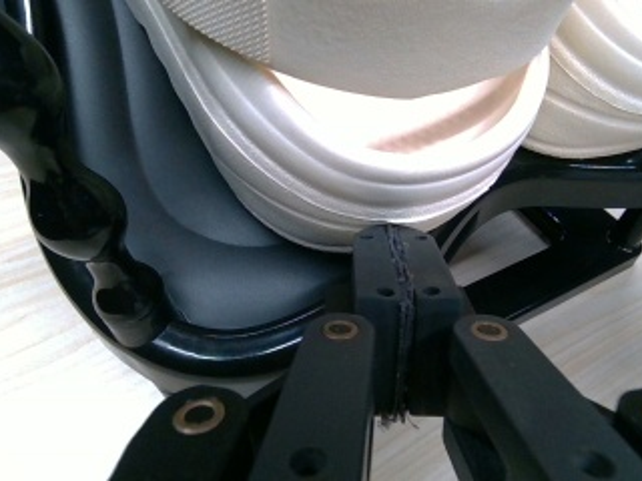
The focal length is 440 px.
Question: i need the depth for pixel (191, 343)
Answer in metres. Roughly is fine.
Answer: 0.11

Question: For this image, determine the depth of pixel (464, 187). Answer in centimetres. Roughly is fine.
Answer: 11

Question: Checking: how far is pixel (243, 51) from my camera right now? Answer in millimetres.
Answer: 92

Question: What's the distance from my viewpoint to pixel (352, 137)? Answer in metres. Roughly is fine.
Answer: 0.11

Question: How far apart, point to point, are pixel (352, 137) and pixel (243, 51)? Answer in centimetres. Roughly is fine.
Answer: 3

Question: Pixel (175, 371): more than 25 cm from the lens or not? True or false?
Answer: false

